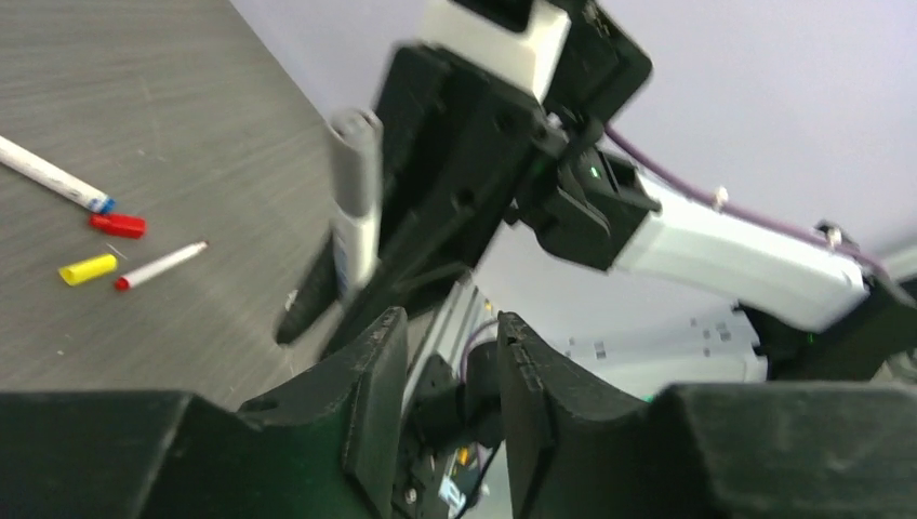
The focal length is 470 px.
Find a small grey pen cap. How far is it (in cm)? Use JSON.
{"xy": [355, 124], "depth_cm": 10.5}
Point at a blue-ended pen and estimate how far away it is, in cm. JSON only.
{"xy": [42, 172], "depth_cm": 31.4}
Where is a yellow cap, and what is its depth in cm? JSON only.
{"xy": [84, 270], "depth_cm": 30.8}
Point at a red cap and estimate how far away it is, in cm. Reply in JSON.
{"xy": [122, 226], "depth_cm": 34.0}
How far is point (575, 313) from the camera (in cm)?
75.5
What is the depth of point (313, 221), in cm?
53.6
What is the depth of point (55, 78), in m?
0.37
